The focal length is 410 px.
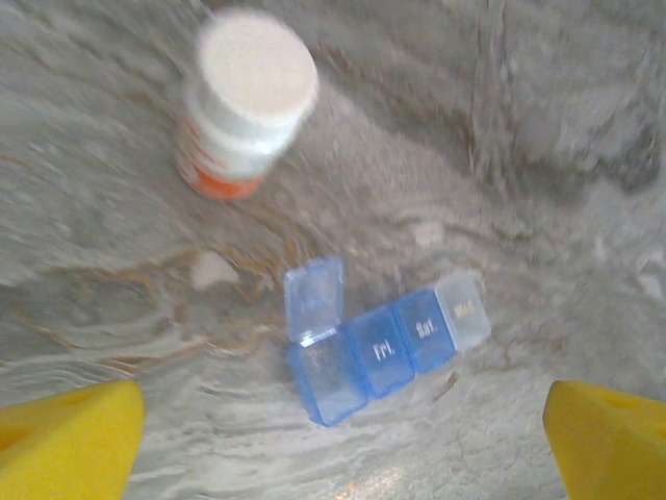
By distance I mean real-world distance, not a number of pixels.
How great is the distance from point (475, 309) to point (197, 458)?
16.0 centimetres

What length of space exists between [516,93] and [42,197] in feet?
1.06

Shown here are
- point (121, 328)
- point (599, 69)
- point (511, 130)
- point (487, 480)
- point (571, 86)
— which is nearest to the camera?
point (121, 328)

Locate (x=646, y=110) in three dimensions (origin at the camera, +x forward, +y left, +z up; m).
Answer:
(0.404, -0.309, 0.140)

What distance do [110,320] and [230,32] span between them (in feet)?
0.41

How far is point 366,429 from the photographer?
21.3 centimetres

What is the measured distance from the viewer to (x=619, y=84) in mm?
392

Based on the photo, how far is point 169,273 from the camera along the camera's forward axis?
7.41 inches

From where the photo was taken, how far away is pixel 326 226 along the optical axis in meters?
0.23

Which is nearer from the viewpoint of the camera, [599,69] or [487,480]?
[487,480]

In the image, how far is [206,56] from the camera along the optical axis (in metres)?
0.13

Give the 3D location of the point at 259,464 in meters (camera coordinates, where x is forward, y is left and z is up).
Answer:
(0.188, 0.036, -0.099)

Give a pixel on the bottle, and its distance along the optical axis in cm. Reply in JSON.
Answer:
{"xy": [245, 99], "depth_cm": 13.1}

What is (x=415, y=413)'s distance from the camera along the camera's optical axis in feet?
0.75

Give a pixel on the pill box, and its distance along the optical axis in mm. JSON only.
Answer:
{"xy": [385, 339], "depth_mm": 203}

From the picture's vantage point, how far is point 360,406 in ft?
0.64

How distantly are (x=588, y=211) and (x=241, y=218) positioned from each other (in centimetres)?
28.2

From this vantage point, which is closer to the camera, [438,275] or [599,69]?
[438,275]

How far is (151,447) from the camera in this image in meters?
0.17
